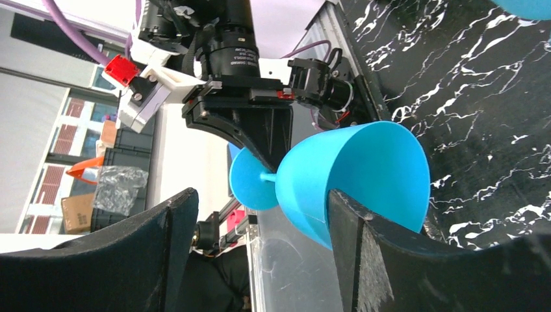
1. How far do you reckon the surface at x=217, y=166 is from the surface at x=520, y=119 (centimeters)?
234.8 centimeters
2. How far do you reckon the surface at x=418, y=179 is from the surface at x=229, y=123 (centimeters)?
16.5 centimeters
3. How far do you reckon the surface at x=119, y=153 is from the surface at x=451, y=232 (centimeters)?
241.6 centimeters
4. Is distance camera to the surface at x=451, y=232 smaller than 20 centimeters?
Nope
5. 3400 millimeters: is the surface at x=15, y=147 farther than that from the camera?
Nope
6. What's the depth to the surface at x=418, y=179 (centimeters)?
18.3 centimeters
